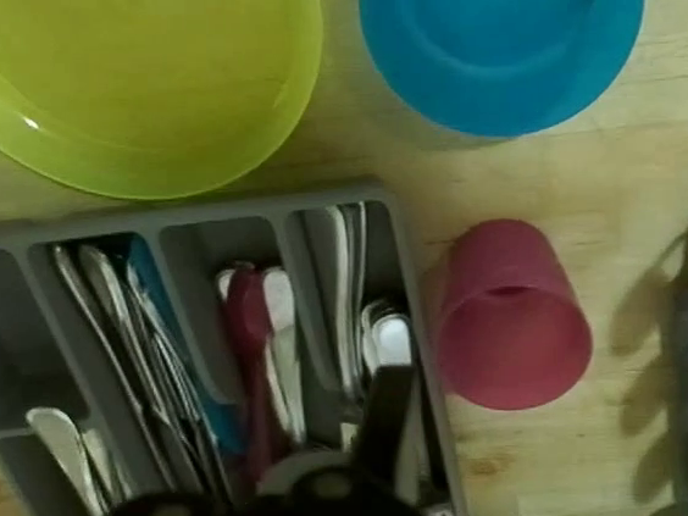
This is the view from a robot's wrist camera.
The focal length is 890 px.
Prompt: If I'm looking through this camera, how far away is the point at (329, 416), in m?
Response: Maybe 0.54 meters.

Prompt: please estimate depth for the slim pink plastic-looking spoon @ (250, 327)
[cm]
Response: It's about 49 centimeters away.

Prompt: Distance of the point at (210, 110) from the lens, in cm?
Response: Close to 46 centimeters.

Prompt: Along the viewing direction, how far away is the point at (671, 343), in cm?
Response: The point at (671, 343) sits about 51 centimeters away.

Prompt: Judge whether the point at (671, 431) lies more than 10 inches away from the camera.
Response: yes

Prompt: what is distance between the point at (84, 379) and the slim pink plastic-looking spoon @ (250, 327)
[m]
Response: ~0.09 meters

